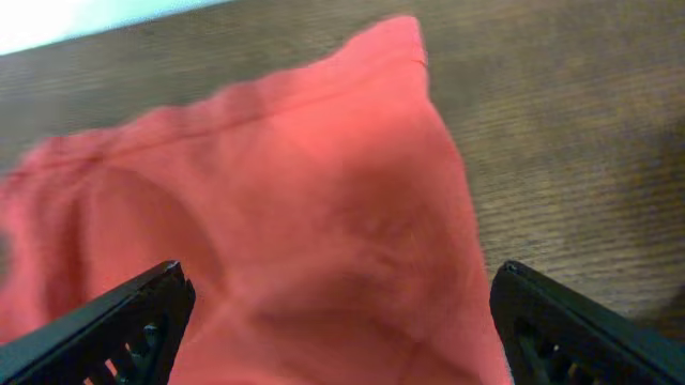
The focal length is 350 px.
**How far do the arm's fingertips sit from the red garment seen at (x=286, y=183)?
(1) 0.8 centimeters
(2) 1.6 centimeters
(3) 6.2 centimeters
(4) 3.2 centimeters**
(3) 6.2 centimeters

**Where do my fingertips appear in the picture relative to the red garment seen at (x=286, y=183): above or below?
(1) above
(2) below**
(2) below

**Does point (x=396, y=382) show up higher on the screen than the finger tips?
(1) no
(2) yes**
(1) no

